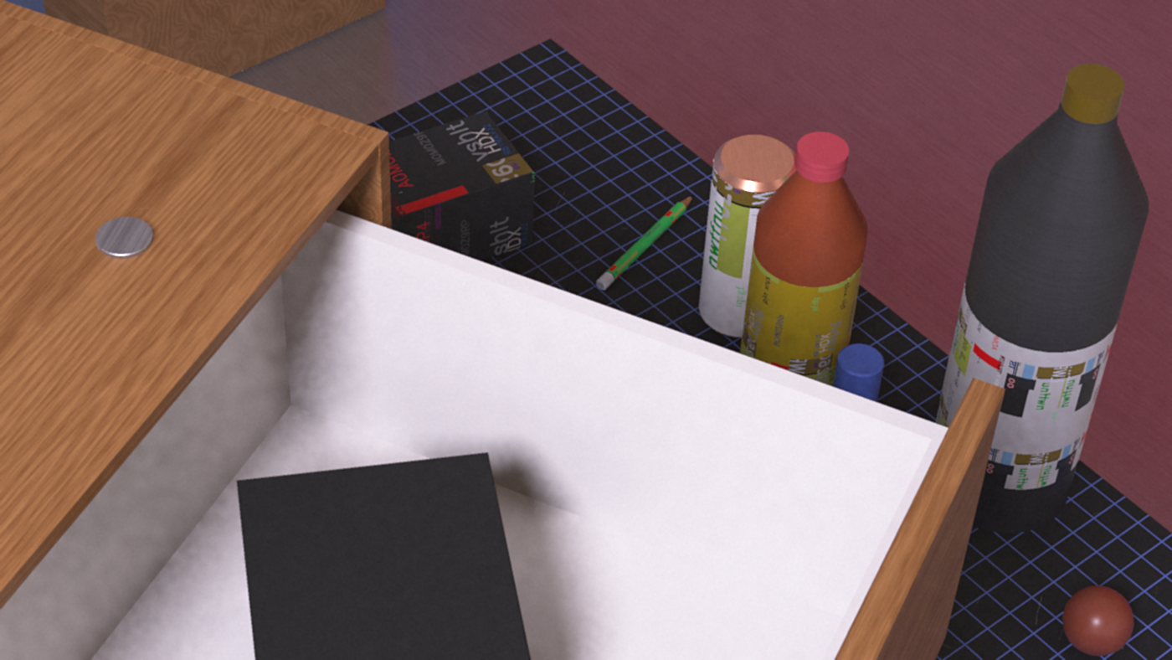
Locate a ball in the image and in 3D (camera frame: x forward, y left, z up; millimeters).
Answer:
(1097, 621), at (1292, -288, -164)

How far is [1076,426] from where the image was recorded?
4.359 ft

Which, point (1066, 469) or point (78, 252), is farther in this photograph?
point (1066, 469)

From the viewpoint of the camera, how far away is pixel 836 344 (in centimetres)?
140.2

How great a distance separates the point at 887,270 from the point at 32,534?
2.153 metres

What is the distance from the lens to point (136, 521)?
888 millimetres

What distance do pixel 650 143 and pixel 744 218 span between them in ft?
0.747

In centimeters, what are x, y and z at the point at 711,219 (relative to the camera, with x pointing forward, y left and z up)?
(143.7, -7.8, 6.9)

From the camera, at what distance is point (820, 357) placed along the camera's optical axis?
1.401 m

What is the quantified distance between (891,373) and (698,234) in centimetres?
17.4

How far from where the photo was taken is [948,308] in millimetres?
2773

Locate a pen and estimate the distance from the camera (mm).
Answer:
[643,244], 1539 mm

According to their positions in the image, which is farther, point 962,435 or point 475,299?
point 475,299

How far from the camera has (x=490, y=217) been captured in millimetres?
1509

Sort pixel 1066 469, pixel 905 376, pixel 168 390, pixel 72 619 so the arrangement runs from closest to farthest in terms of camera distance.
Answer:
pixel 168 390, pixel 72 619, pixel 1066 469, pixel 905 376

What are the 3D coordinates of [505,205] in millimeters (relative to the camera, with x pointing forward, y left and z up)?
(1508, 53, 82)

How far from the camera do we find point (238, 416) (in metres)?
0.944

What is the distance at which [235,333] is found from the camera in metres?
0.915

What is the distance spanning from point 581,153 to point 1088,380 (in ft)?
1.482
